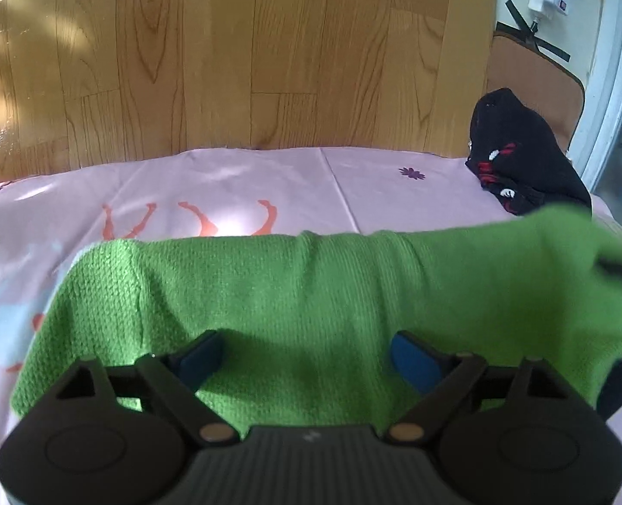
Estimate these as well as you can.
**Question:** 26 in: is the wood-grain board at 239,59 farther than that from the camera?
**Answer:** No.

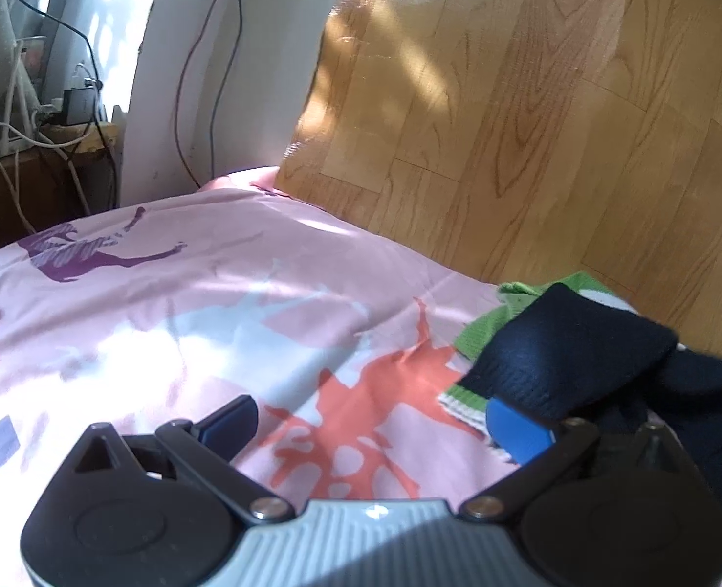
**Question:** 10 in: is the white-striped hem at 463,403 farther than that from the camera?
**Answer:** No.

